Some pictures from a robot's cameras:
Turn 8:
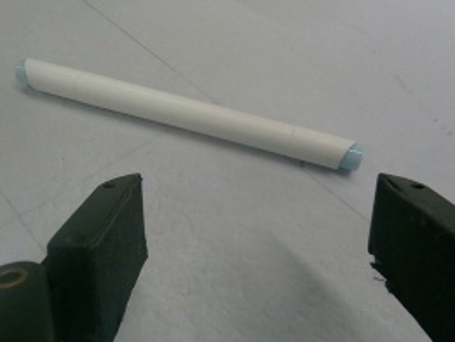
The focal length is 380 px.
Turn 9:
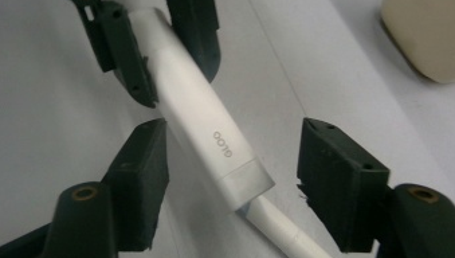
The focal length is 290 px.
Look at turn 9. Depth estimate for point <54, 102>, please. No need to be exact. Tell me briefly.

Roughly 5in from the viewpoint.

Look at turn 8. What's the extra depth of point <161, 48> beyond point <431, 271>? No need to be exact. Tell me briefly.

My estimate is 5in.

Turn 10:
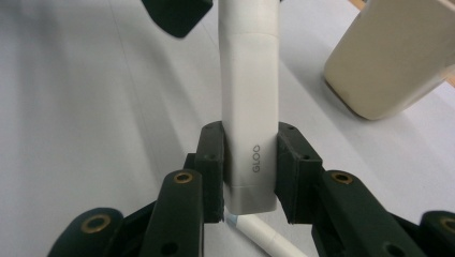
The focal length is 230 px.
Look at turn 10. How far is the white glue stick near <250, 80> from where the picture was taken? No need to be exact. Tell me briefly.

The camera is 3in from the white glue stick near <250, 80>.

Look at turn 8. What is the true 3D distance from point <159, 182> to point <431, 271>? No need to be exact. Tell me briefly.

Around 4in.

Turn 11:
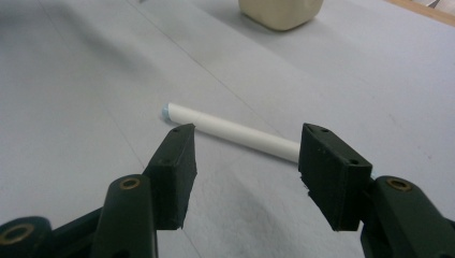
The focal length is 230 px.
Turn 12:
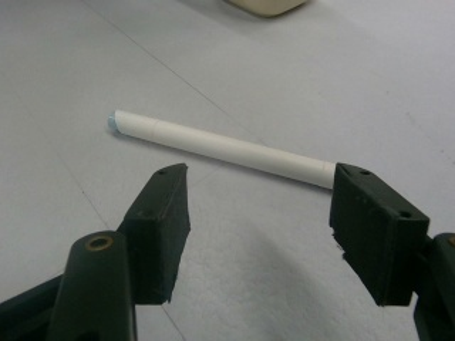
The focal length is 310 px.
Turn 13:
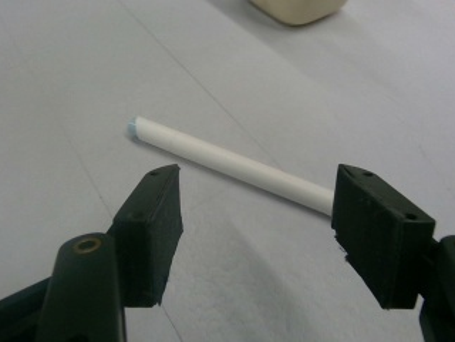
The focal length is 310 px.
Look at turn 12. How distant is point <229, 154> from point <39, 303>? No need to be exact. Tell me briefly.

That's roughly 4in.

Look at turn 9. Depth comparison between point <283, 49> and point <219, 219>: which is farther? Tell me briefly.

Point <283, 49> lies farther out.

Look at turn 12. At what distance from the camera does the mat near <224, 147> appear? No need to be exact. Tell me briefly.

Roughly 6in.

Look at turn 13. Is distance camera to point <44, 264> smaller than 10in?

yes

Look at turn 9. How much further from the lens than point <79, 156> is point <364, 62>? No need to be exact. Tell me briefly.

My estimate is 3in.

